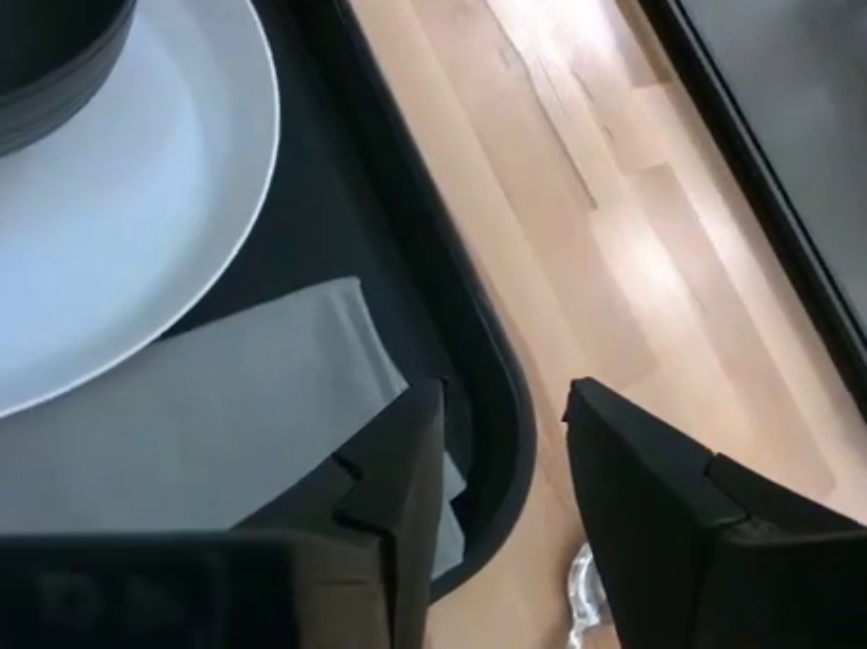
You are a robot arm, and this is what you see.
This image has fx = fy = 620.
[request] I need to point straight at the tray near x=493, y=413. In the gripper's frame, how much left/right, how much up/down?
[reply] Right: 4 mm; down: 88 mm.
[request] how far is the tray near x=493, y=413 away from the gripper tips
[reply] 173 mm.
